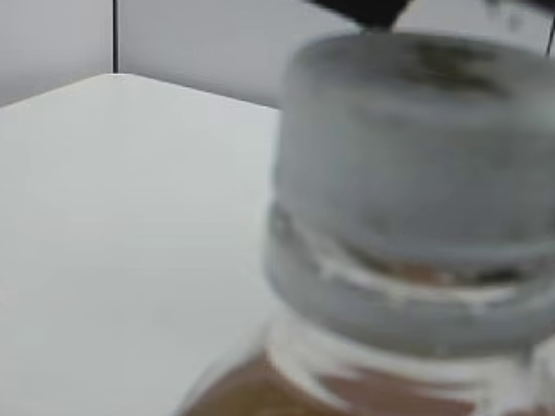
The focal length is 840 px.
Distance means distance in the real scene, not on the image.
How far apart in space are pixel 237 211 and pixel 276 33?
0.722 feet

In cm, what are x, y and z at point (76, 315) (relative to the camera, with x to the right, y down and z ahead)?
(-9.6, 5.2, 41.1)

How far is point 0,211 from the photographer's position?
1.653 ft

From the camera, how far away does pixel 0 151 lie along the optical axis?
1.906 feet

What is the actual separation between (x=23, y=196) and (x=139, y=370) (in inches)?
7.53

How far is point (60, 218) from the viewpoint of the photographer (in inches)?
19.78

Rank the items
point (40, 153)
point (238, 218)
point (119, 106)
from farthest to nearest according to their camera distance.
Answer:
point (119, 106) → point (40, 153) → point (238, 218)

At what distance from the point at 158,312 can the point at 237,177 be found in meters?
0.173

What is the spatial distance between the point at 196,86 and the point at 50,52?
12.1 cm

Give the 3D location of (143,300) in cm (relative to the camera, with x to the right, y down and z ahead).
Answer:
(-6.7, 4.6, 42.8)

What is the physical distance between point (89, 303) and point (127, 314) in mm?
20

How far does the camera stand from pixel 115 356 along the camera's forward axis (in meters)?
0.384

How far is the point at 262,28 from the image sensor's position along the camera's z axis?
69.4cm

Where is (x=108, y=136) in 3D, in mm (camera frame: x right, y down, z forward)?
(-120, -51, 620)

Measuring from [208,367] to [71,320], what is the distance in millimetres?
74

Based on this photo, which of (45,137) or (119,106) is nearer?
(45,137)

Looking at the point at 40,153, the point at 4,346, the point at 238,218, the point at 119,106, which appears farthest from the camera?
the point at 119,106

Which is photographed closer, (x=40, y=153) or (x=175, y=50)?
(x=40, y=153)

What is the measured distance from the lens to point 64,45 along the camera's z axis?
0.736 m

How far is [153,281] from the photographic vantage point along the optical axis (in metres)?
0.445

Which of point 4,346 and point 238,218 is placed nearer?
point 4,346

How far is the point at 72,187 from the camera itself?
1.767 ft

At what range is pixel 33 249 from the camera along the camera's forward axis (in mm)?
468
